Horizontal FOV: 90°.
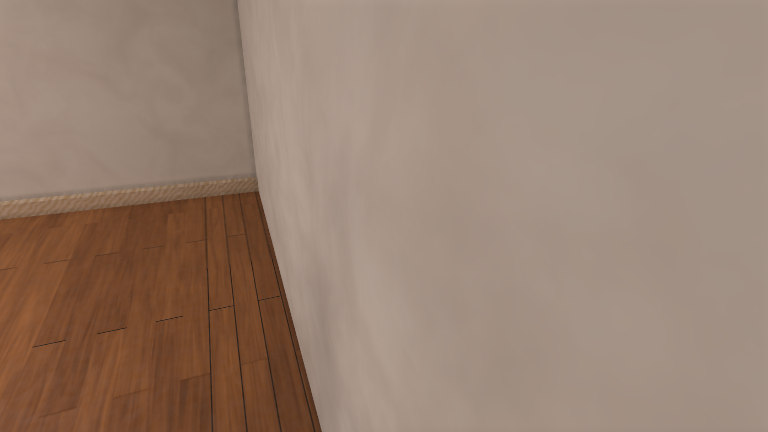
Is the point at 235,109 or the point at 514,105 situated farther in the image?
the point at 235,109

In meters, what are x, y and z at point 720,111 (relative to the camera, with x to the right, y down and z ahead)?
(0.162, -0.050, 0.186)

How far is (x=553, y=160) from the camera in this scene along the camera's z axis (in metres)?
0.285

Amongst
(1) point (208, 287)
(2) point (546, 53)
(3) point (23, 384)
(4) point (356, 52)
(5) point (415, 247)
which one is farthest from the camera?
(1) point (208, 287)

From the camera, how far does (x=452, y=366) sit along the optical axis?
0.479m

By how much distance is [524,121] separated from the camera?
12.09 inches

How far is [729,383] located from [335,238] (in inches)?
32.56

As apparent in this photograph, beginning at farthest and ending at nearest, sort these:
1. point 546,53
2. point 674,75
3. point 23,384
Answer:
point 23,384 > point 546,53 > point 674,75

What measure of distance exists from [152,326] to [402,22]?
7.563 feet

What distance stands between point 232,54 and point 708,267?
3.328 m

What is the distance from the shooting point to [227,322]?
2.225 metres

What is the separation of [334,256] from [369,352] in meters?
0.279

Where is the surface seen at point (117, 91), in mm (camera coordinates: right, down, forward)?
(-1945, -909, 2818)

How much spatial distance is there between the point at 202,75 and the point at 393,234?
297.1cm

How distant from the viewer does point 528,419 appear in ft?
1.163

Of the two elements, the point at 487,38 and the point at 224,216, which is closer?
the point at 487,38

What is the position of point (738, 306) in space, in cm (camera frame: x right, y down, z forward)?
(17.4, 4.5, 19.0)

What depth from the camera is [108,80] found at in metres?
2.764

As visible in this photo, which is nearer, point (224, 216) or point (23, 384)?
point (23, 384)

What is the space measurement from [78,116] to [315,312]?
2.633 m

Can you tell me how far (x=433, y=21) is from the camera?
1.346ft

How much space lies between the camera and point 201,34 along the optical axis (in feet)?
9.286

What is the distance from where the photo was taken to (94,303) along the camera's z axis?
2.271 meters
